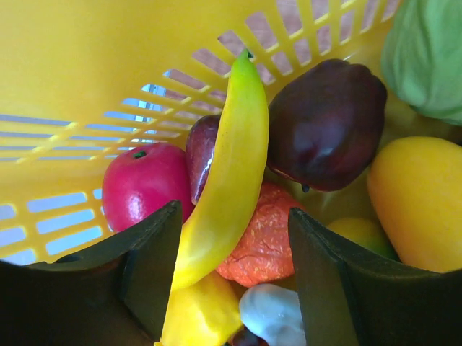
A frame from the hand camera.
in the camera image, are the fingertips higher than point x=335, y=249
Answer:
Yes.
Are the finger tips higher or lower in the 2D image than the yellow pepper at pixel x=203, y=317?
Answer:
In the 2D image, the finger tips appear higher than the yellow pepper at pixel x=203, y=317.
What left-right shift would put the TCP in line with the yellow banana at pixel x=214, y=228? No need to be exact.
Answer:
Maybe 1 centimeter left.
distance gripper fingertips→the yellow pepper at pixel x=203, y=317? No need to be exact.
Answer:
Around 9 centimeters to the yellow pepper at pixel x=203, y=317.
